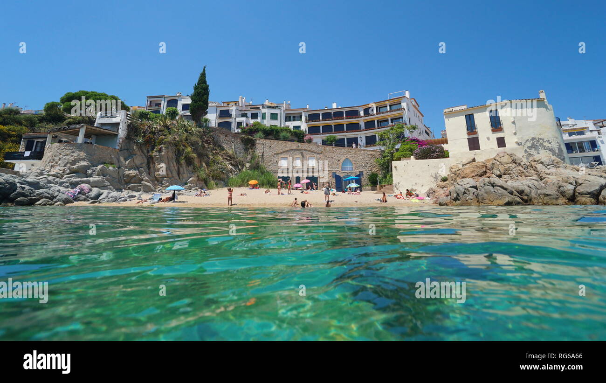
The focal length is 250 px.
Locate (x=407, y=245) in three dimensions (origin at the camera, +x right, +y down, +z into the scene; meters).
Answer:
(1.60, 0.83, 3.86)

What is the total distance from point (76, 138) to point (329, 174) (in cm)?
2860

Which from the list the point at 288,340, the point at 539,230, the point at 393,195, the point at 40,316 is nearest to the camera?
the point at 288,340

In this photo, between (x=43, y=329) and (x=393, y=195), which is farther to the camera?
(x=393, y=195)

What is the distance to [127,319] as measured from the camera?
164 centimetres

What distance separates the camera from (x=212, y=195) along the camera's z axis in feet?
76.0

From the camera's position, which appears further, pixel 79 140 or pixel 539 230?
pixel 79 140

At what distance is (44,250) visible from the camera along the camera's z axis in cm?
360

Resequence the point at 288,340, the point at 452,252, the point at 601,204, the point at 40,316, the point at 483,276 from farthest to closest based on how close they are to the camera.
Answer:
the point at 601,204
the point at 452,252
the point at 483,276
the point at 40,316
the point at 288,340

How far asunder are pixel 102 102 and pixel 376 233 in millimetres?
45346

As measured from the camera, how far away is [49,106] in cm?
3675

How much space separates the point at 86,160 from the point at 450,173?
1222 inches

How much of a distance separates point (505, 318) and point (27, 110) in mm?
71543

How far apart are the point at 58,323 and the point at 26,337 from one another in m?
0.15

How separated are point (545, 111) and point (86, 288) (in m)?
32.1

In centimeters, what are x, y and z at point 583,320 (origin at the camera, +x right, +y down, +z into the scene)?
(179, 83, 160)

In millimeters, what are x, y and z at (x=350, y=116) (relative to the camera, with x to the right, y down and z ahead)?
(9675, -15197, 50781)

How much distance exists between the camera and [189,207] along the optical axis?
15.5 m

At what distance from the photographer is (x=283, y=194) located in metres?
23.5

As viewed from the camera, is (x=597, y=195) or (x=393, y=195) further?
(x=393, y=195)

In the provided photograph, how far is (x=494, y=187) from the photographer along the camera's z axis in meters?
15.3

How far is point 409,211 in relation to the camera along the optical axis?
1105 cm
